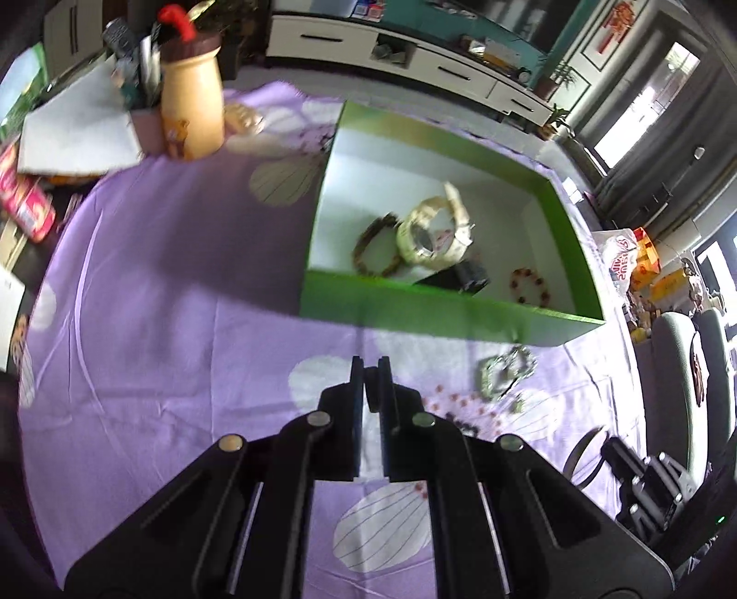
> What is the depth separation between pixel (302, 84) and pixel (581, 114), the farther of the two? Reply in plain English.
By about 52.1 centimetres.
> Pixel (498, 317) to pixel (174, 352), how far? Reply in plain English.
It comes to 23.7 centimetres.
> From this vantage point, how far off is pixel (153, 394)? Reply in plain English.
I'd say 14.8 centimetres.
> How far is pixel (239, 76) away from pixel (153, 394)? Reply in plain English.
They're about 172.6 centimetres apart.
